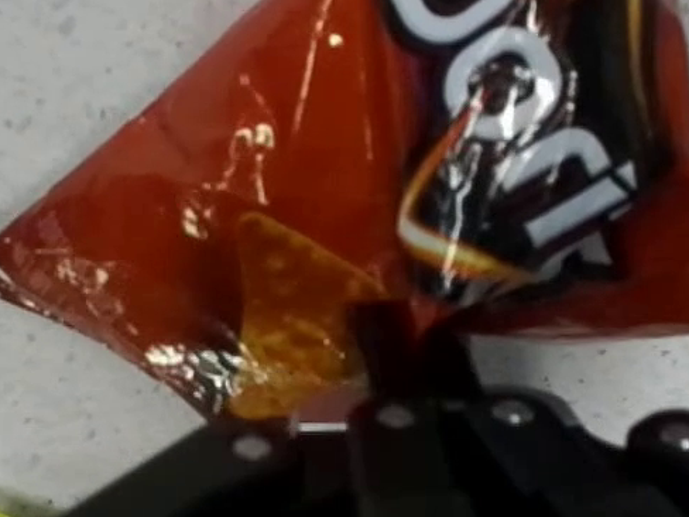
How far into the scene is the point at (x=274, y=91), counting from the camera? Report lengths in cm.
16.0 cm
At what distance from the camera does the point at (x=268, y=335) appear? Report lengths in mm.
167 mm
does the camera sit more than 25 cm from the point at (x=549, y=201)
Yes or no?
no
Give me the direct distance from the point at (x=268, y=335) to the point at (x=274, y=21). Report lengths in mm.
49 mm
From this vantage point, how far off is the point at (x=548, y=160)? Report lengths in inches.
5.6 in
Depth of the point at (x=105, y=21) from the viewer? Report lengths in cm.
19.5 cm
